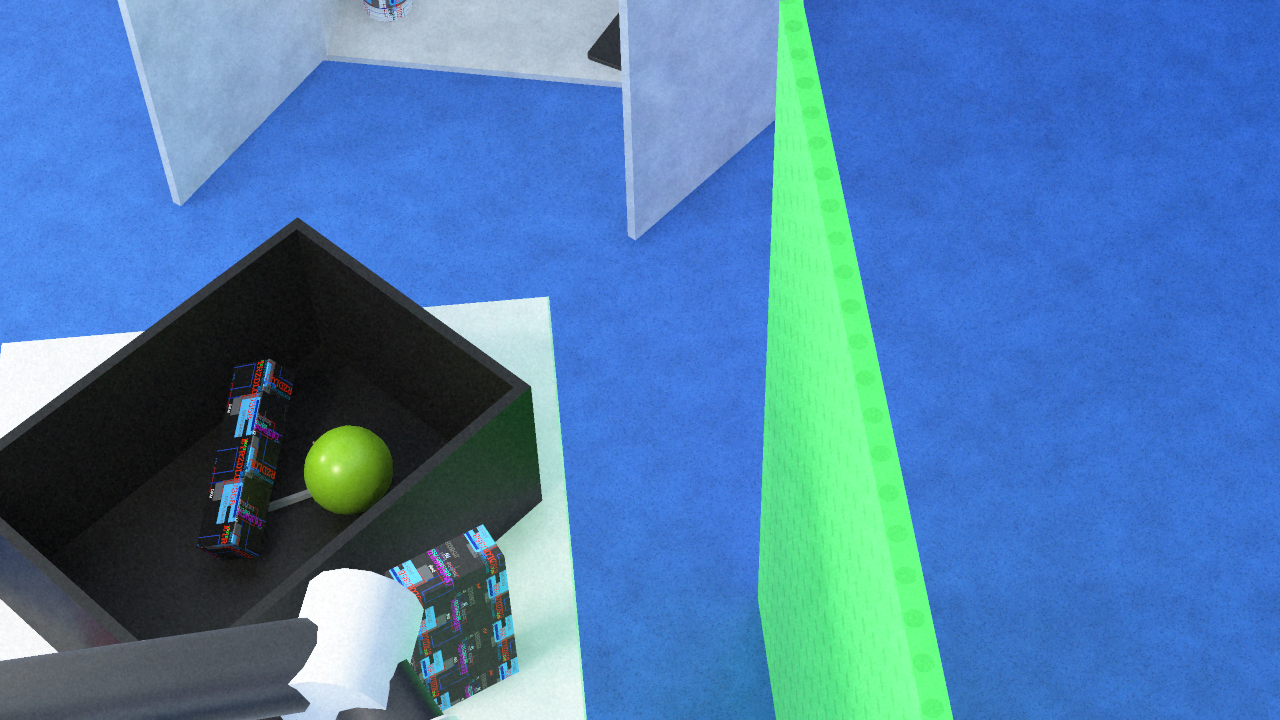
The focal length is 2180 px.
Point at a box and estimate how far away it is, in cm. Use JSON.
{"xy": [246, 460], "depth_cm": 195.5}
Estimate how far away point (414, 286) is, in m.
2.980
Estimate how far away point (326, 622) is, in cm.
139.3
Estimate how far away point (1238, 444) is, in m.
2.781
